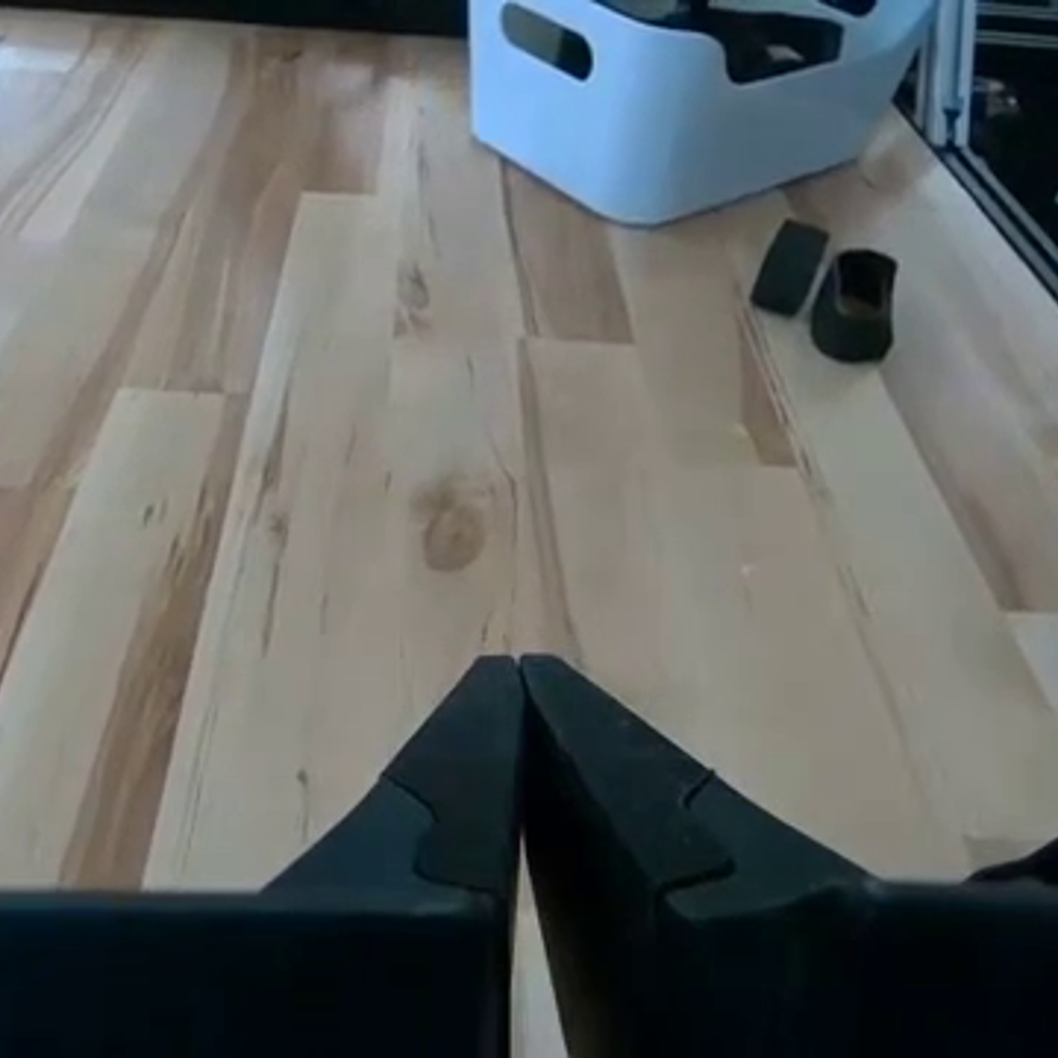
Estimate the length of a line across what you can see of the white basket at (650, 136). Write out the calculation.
Physical size ≈ 19.3 cm
Edges: (474, 113), (883, 113)
Size in pixels = 883 - 474 = 409 px
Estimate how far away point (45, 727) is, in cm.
22.1
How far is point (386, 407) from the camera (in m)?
0.311
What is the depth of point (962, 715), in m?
0.240
